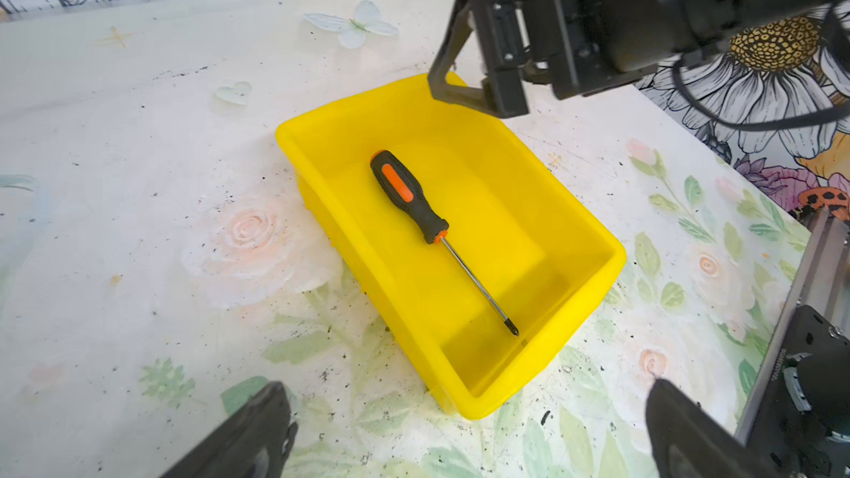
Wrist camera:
In camera coordinates, the bin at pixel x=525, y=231 has a depth of 14.4 in.
In camera coordinates, the screwdriver has a depth of 12.7 in.
In the left-right direction, the bin is displaced from the claw by 2.3 in right.
